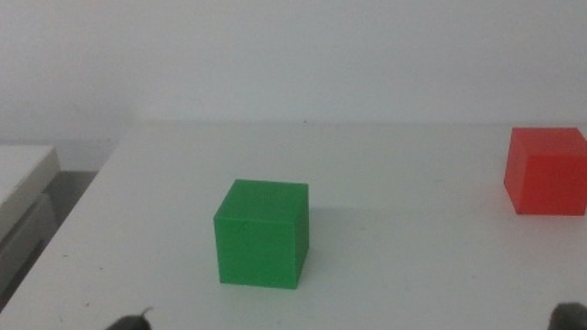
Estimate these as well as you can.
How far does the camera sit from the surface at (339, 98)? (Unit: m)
0.624
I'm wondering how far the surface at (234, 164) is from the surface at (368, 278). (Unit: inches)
7.7
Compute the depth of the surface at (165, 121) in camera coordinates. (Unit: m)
0.646
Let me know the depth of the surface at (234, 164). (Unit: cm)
55.8
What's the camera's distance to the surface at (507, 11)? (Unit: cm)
58.0
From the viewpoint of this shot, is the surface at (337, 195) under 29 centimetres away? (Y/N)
N
